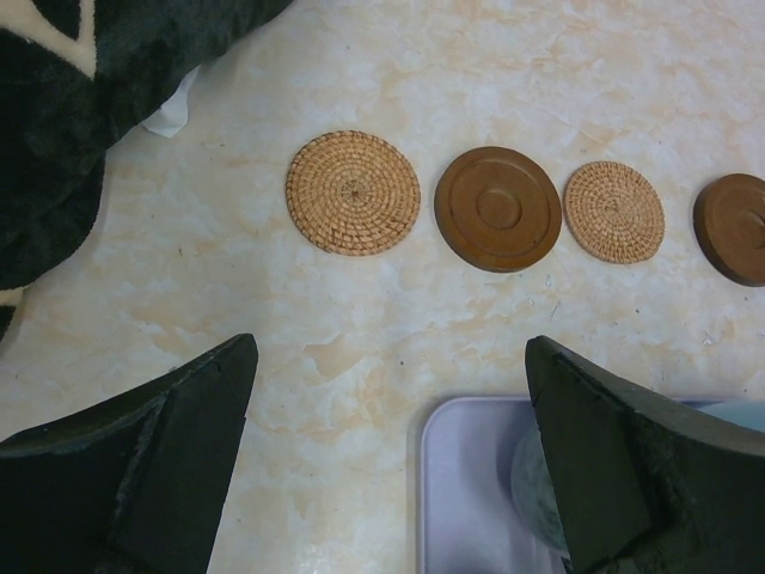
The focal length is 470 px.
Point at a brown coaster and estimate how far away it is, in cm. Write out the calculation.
Pixel: (352, 184)
Opposite edges: (286, 193), (418, 193)
Span in pixels = 418 - 286 = 132 px
Real span ≈ 10.6 cm
Depth = focal length · real span / span in pixels = 470 · 10.6 / 132 = 37.7 cm
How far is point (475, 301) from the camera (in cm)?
37.1
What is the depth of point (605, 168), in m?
0.419
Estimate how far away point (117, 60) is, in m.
0.242
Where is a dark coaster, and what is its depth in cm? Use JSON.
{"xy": [729, 212], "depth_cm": 42.9}
